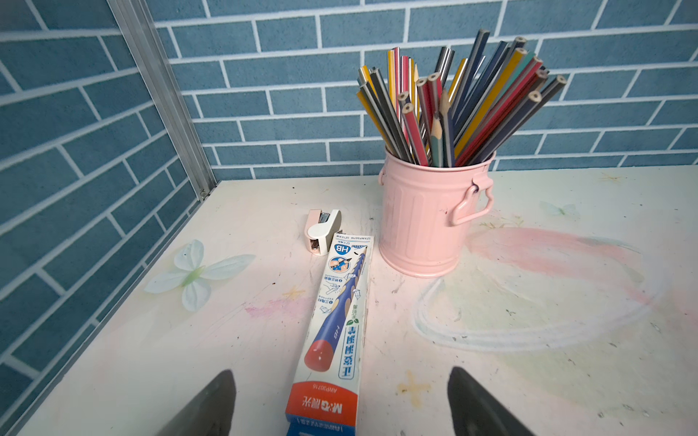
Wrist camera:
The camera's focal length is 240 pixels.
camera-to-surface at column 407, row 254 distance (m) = 0.241
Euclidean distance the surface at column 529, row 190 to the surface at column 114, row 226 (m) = 0.586
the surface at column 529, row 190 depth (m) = 0.363
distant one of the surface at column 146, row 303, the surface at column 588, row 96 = surface at column 588, row 96
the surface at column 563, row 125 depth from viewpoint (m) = 0.396
